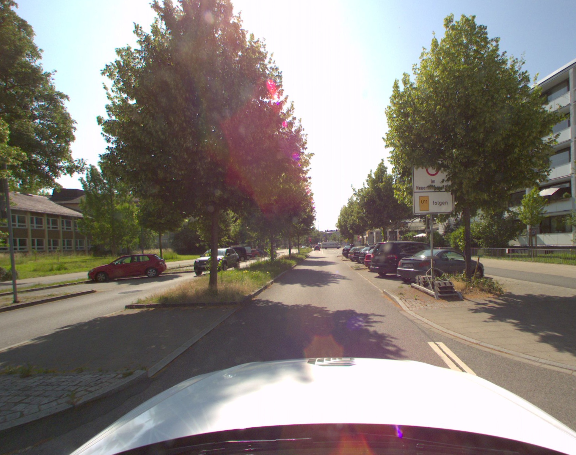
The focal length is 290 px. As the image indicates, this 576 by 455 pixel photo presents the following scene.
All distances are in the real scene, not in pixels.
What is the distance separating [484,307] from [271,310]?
4.81 metres

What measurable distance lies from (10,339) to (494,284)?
11172 millimetres

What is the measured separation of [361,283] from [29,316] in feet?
31.0

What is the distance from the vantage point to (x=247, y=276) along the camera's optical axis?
10.3 meters

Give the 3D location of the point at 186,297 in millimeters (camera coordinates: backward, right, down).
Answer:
(-8117, -2681, 1880)

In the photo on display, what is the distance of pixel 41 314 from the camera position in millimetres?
8048

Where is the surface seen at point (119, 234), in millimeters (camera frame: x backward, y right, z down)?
(-49888, -26055, 1337)

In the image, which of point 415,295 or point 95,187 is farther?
point 95,187

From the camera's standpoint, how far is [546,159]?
293 inches

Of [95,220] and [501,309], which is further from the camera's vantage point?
[95,220]

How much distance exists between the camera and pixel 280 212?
18.8 meters

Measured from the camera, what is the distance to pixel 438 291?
711 cm

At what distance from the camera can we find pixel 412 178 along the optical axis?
8.28m

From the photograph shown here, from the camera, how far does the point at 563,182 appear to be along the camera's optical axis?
2209 cm

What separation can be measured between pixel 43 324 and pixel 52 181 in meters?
22.9

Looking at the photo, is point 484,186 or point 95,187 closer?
point 484,186

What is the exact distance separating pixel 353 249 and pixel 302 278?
50.4 ft

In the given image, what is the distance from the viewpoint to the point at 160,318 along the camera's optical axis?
6.36 metres

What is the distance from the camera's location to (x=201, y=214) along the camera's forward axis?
954 centimetres

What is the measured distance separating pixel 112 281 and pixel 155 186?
1134cm

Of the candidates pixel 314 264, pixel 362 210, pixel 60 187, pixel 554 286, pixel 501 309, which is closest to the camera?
pixel 501 309

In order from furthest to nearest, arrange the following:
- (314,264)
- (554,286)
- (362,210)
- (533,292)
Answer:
1. (314,264)
2. (362,210)
3. (554,286)
4. (533,292)

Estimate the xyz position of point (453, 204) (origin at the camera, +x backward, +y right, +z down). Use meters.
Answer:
(-8.05, 4.92, -0.69)
